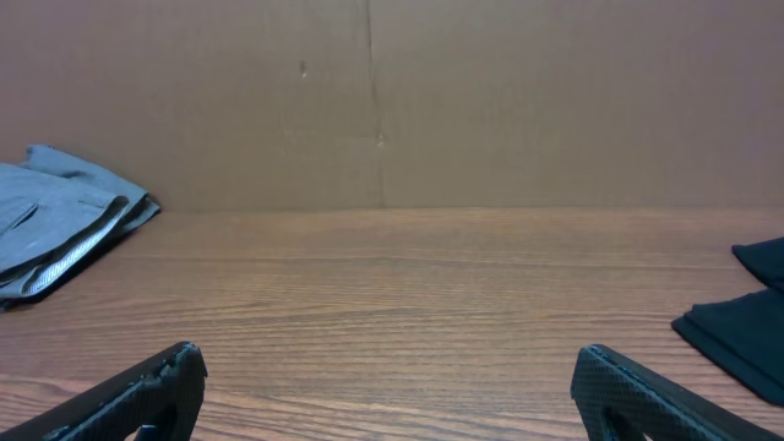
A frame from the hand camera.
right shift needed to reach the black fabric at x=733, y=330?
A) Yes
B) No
A
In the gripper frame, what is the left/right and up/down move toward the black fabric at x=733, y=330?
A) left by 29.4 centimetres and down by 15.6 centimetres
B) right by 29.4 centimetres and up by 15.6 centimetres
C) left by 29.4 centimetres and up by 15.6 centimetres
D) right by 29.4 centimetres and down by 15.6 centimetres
D
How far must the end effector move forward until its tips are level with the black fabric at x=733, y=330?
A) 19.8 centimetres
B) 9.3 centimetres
A
